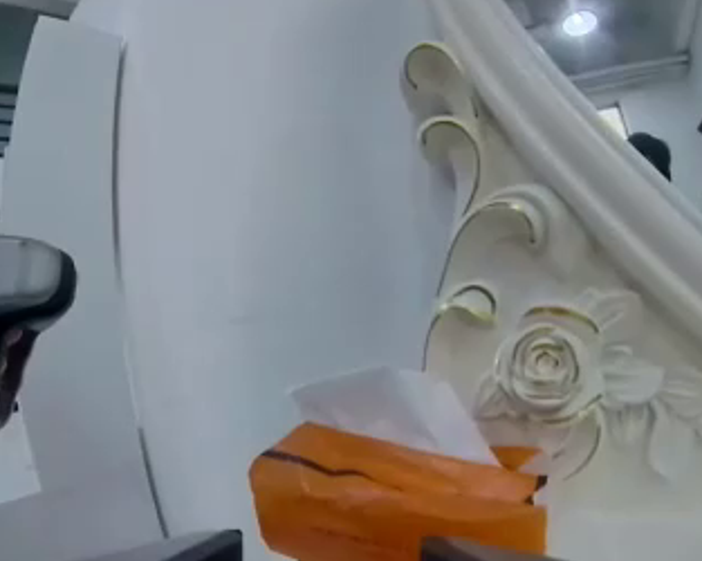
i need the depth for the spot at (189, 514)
Around 0.500m.
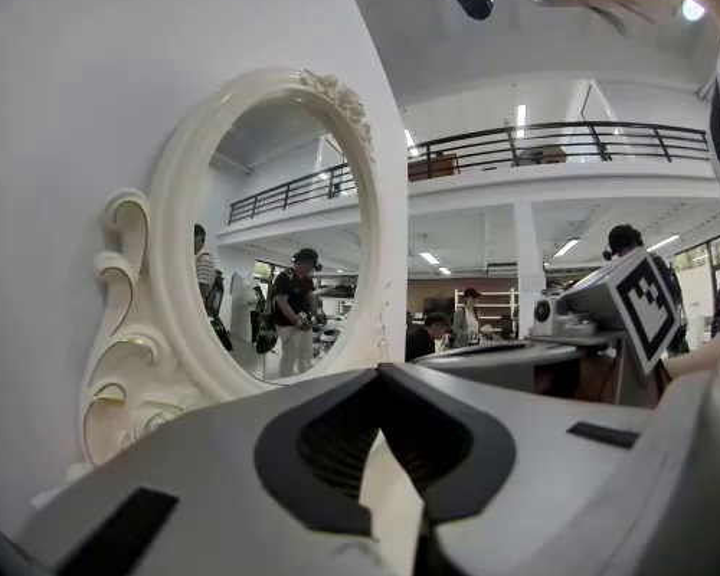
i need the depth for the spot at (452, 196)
Around 2.448m.
